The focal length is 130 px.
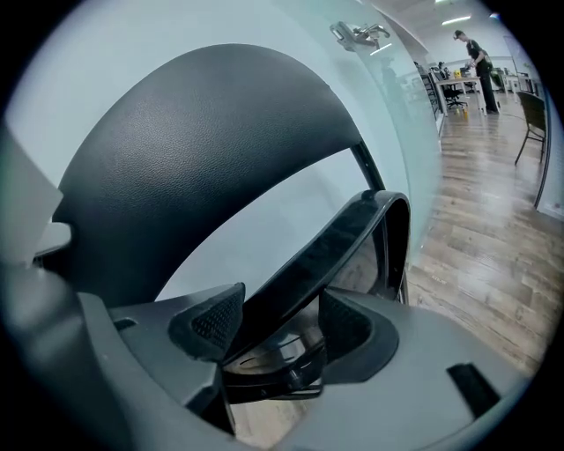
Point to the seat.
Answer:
[327,247]

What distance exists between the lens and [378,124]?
0.364m

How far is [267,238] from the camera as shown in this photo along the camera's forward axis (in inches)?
12.96

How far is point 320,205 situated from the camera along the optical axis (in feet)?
1.178

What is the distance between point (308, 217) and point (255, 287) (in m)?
0.250

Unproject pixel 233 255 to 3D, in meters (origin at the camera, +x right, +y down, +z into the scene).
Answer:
(-0.120, 0.078, 0.308)

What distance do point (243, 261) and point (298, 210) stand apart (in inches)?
7.46

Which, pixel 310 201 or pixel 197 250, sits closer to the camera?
pixel 197 250

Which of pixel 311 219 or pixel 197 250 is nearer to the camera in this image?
pixel 197 250

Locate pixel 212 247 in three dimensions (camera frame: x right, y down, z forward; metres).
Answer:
(-0.161, 0.055, 0.285)

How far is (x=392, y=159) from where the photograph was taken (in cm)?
42.4

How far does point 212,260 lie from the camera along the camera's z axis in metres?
0.292

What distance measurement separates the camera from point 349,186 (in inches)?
14.99

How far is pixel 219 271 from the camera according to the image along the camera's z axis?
30.6 cm

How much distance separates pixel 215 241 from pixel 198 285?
0.431 ft

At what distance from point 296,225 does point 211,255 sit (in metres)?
0.226

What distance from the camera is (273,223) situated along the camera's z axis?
0.325 meters
